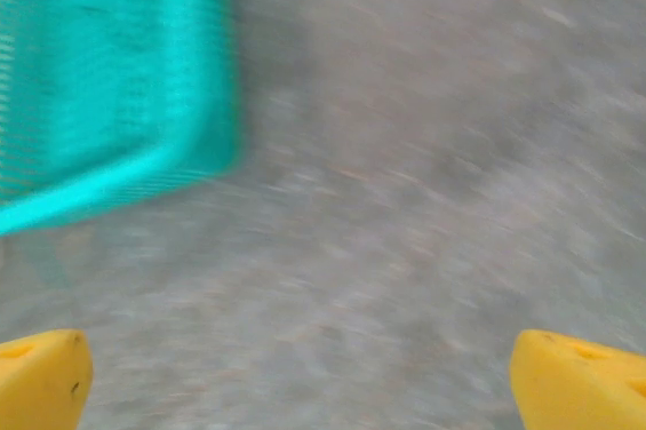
**Question:** State the lateral offset of the teal basket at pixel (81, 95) with respect to the gripper tips.
A) 205 millimeters right
B) 205 millimeters left
**Answer:** B) 205 millimeters left

**Question:** Distance the end effector must still advance to draw level with the teal basket?
A) 345 millimeters
B) 724 millimeters
**Answer:** A) 345 millimeters

